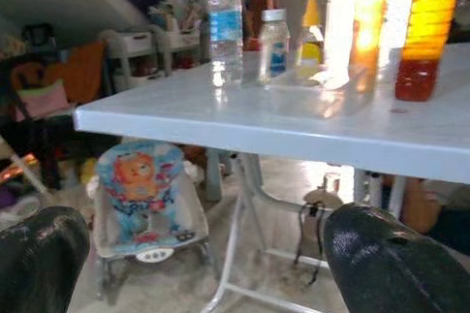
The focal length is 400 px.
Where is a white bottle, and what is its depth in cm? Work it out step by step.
Pixel: (224, 2)
Endpoints: (211, 30), (242, 30)
Span in the image = 242 - 211 = 31 px
Physical span ≈ 6.2 cm
Distance from the camera = focal length * physical span / span in the image = 400 * 6.2 / 31 = 80.0 cm
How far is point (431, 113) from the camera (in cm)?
54.9
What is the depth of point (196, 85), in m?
0.876
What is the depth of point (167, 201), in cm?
147.4
